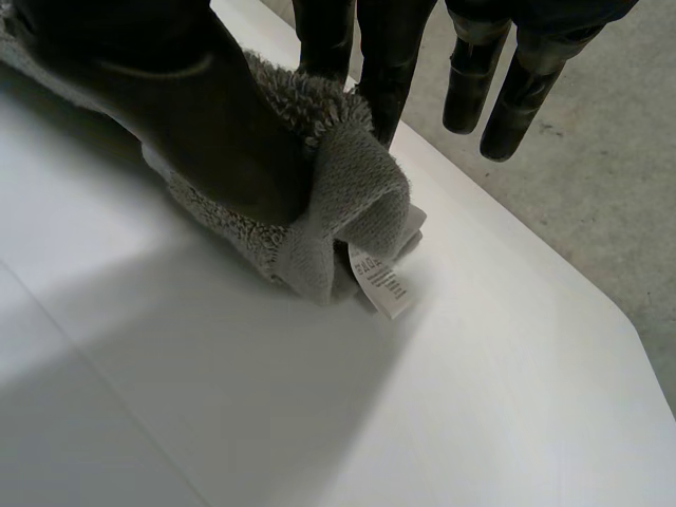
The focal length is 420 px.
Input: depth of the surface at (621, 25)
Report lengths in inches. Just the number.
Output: 18.0
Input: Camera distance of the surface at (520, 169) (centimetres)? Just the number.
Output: 54.2
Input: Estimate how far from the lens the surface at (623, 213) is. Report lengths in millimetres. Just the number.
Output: 501
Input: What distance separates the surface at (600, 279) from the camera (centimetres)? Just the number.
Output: 53.2
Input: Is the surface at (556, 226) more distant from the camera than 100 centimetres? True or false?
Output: false
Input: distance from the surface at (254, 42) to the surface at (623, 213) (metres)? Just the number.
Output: 0.478
